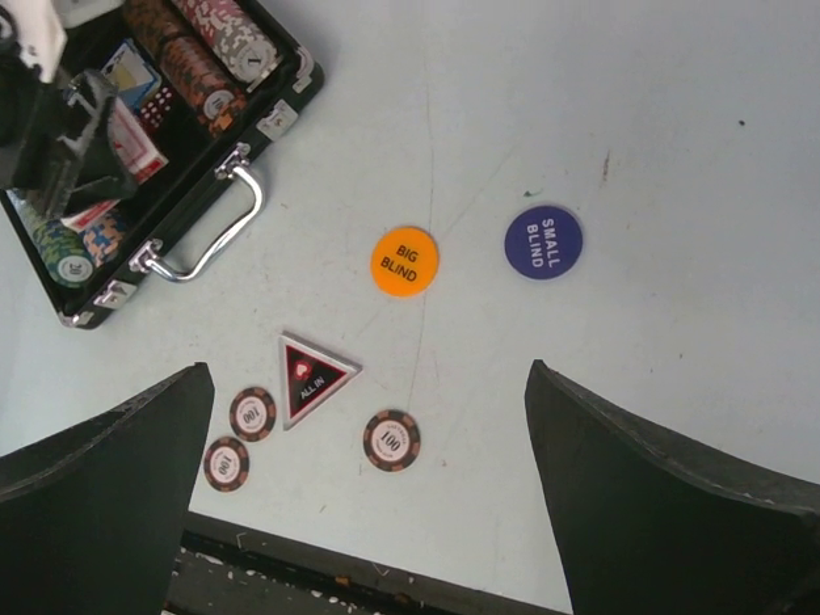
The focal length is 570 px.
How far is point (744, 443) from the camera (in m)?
0.301
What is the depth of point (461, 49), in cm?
40.3
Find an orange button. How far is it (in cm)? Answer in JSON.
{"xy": [403, 261], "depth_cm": 39.2}
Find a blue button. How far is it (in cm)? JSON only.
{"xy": [542, 241], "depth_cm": 35.6}
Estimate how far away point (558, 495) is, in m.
0.124
